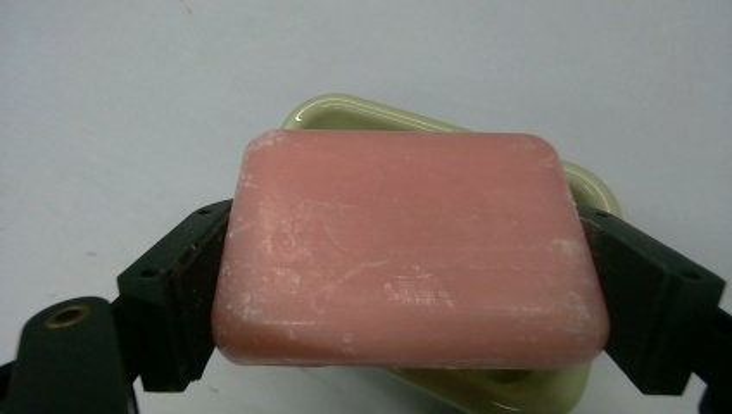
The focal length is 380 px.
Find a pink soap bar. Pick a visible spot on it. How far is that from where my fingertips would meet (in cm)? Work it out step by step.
Where the fingertips would meet: at (395, 228), depth ≈ 11.2 cm
Pink soap bar: at (408, 263), depth ≈ 7.0 cm
Forward = object depth - fingertip depth = 7.0 - 11.2 = -4.2 cm
Right of the fingertips ≈ -0.1 cm
Down from the fingertips ≈ 0.4 cm
Straight-line distance = √(forward² + right² + down²) = √((-4.2)² + (-0.1)² + 0.4²) = 4.2 cm
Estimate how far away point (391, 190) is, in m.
0.08
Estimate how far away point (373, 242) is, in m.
0.07
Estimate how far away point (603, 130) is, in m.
0.17
